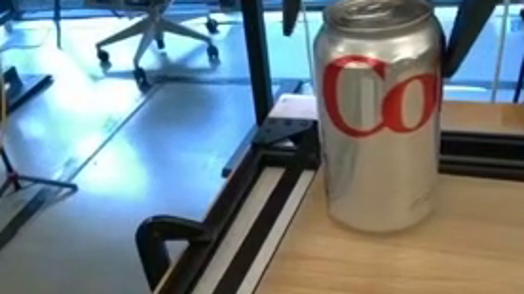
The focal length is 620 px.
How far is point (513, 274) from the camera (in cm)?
31.7
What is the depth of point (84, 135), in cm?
267.9
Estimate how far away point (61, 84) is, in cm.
314.0
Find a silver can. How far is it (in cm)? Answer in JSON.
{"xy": [378, 48], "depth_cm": 28.6}
